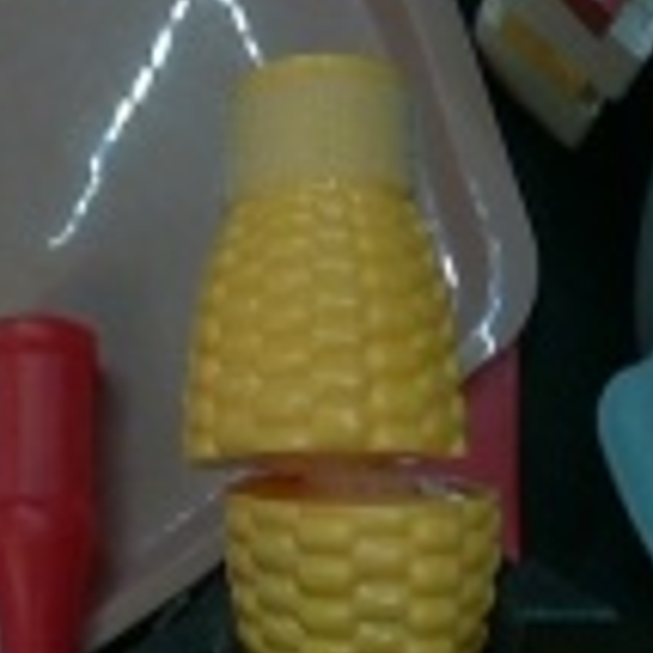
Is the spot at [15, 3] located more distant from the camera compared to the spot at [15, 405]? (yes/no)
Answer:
Yes
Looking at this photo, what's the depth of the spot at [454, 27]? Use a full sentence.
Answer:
The image puts the spot at [454, 27] at a depth of 282 mm.
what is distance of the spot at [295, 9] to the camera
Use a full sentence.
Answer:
Measured from the camera, the spot at [295, 9] is 292 mm away.
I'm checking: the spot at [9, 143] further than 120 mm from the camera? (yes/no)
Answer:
Yes
